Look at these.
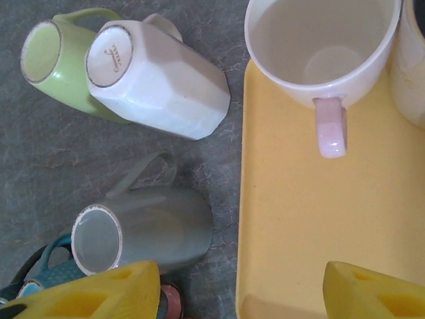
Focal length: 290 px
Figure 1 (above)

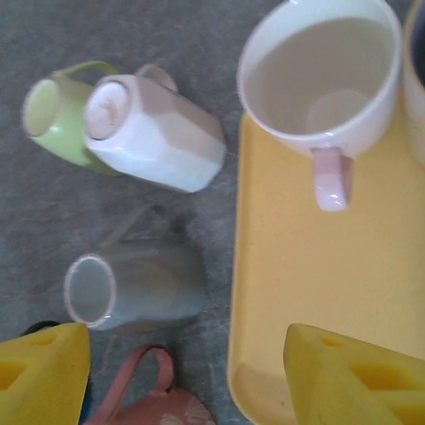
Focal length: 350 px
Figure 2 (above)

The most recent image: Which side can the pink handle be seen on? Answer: left
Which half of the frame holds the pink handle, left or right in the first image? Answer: right
